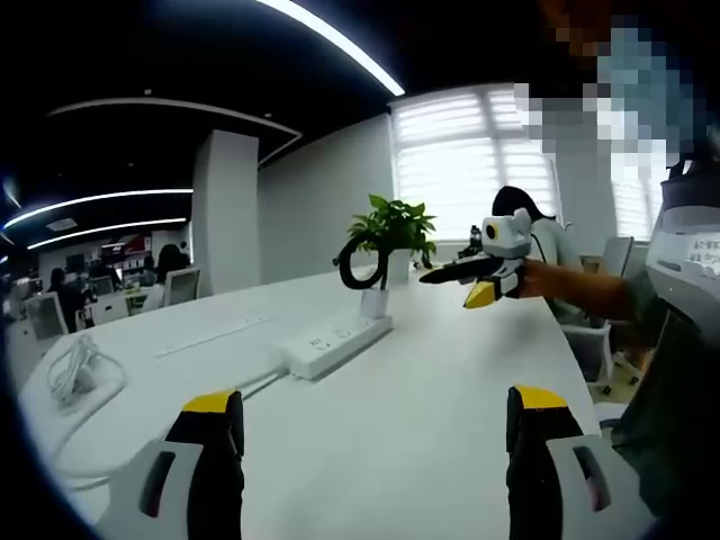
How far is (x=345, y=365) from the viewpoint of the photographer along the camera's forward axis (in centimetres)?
28.8

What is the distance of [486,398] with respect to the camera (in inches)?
7.39

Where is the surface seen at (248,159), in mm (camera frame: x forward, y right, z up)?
(2654, -1680, 1702)

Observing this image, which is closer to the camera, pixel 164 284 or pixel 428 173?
pixel 164 284

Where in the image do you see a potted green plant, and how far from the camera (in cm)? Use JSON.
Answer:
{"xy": [395, 225], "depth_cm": 92.2}

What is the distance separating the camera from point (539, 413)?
0.065 metres

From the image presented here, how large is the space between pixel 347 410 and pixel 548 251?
0.785m

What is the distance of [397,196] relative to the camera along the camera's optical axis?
8.063ft

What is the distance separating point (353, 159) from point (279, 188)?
1427 millimetres

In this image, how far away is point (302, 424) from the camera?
17.6 centimetres

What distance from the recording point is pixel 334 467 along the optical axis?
0.129m

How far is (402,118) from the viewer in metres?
2.280

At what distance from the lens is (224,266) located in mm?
2659

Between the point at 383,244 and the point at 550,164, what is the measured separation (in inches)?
92.07

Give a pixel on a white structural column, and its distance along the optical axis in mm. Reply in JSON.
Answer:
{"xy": [225, 213], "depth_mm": 2561}

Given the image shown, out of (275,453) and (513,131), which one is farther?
(513,131)

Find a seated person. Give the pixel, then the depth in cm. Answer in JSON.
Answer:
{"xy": [541, 231], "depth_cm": 68.6}

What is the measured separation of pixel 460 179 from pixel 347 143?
1.478 metres

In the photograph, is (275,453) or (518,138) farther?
(518,138)

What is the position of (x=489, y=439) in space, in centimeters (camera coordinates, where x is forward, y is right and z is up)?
(13.7, 9.2, -12.0)
